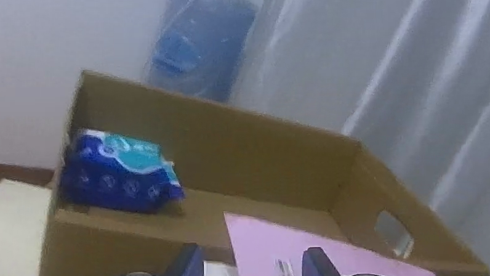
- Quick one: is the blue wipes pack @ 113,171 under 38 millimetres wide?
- no
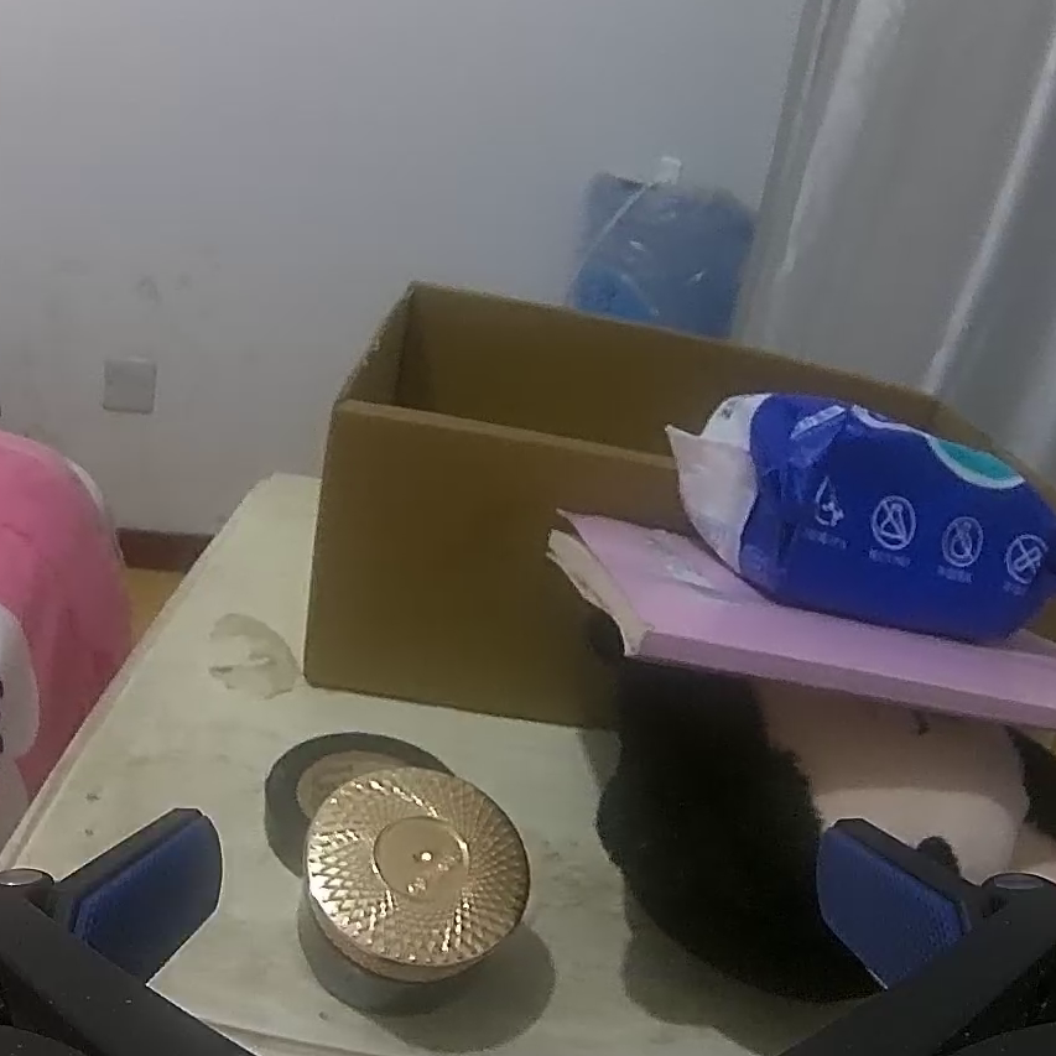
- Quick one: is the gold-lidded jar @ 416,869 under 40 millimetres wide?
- no
